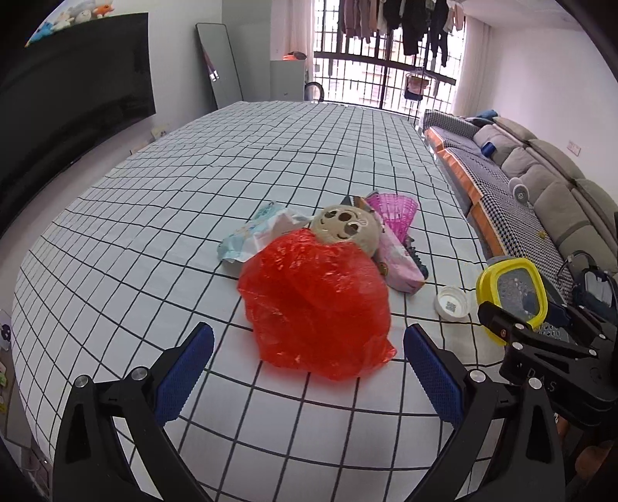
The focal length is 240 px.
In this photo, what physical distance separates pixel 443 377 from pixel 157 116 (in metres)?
1.955

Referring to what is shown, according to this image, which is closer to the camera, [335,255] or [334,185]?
[335,255]

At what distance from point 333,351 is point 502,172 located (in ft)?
7.274

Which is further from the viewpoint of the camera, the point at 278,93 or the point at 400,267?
the point at 278,93

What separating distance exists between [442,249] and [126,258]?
1.349 ft

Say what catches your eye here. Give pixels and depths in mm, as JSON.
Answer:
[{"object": "pink packet", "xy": [398, 258], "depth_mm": 226}, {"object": "crumpled red plastic bag", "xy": [313, 305], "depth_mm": 138}, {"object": "checked tablecloth", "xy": [193, 193], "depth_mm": 340}, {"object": "white round cap", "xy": [452, 301], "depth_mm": 218}, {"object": "blue-white wrapper", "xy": [251, 235], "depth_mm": 210}]

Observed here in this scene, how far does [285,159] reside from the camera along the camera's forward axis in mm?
427

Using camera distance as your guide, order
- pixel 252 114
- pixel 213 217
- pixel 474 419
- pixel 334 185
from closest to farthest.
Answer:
pixel 474 419 → pixel 213 217 → pixel 334 185 → pixel 252 114

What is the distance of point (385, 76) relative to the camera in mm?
2778

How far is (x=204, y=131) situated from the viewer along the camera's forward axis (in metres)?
0.591

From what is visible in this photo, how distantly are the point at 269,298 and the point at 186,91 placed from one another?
6.947ft

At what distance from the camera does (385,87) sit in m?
2.914

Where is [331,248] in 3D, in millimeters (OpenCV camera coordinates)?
(14, -6, 147)

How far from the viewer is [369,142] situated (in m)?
0.529

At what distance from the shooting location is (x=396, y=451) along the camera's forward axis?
0.405ft

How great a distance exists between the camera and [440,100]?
9.141 ft

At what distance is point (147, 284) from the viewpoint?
21.7cm

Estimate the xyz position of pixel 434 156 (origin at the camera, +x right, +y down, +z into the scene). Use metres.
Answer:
(0.330, -0.268, 0.518)
